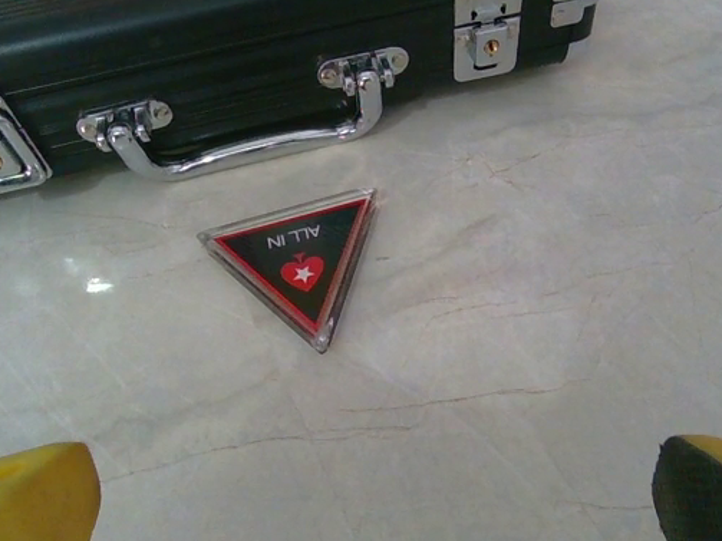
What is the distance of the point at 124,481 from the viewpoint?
16.5cm

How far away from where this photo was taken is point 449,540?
0.479ft

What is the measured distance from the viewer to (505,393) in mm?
168

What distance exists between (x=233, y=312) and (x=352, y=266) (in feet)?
0.146

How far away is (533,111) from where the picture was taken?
0.243 m

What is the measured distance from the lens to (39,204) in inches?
9.59

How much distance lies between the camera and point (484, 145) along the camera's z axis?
9.19 inches

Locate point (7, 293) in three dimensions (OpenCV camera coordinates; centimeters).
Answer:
(-13.4, 0.9, 21.5)

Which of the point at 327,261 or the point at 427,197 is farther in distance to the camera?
the point at 427,197

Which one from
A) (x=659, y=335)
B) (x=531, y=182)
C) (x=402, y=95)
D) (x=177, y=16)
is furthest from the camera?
(x=402, y=95)

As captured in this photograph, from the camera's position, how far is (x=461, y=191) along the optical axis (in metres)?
0.220

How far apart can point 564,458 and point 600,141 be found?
0.134m

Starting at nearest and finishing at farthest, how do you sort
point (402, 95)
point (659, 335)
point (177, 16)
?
point (659, 335)
point (177, 16)
point (402, 95)

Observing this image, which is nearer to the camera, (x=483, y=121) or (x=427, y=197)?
(x=427, y=197)

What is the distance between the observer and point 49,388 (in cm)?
18.8

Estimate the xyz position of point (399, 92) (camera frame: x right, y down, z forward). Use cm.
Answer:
(1.6, -7.5, 23.5)

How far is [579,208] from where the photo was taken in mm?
207

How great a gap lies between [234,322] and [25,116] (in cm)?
10.9

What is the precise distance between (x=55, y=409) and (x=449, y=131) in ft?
0.598

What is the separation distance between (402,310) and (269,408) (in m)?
0.053

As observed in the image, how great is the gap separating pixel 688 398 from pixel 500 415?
0.177 feet

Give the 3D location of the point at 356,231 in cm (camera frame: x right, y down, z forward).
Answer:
(-0.1, -1.4, 20.4)

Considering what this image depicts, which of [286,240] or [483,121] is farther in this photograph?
[483,121]
